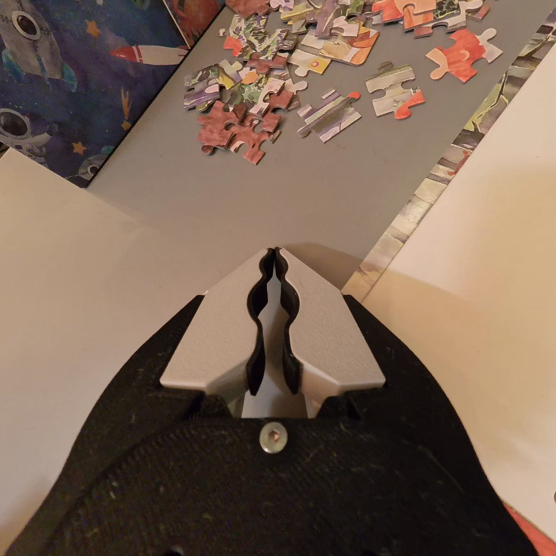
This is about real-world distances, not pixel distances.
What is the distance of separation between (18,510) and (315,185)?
0.903 ft

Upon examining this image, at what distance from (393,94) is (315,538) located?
0.719ft

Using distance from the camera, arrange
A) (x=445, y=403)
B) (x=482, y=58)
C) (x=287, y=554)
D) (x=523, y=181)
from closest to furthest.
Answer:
(x=287, y=554), (x=445, y=403), (x=523, y=181), (x=482, y=58)

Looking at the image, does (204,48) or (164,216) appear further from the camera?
(204,48)

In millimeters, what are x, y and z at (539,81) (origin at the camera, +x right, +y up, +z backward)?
(162, 122, -145)

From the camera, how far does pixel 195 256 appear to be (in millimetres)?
161

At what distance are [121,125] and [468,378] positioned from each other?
29.3 cm

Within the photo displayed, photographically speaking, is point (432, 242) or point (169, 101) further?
point (169, 101)

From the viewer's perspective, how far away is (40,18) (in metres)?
0.134

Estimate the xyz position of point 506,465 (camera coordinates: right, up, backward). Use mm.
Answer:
(108, -88, -111)

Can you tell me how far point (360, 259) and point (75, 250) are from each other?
210mm

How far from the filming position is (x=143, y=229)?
173mm

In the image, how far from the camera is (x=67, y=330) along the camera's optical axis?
0.544 ft

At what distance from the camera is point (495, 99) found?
148 mm

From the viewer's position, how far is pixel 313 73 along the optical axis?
0.176 meters

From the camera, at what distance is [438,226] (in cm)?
13.8

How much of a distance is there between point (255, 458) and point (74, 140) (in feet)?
0.771

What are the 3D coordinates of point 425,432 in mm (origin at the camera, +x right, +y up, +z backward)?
(35, -36, -55)

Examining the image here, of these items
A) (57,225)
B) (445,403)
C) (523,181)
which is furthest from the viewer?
(57,225)

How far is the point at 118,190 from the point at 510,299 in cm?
26.8

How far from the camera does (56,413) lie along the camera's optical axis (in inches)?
6.05

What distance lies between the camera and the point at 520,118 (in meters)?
0.142

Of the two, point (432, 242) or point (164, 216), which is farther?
point (164, 216)
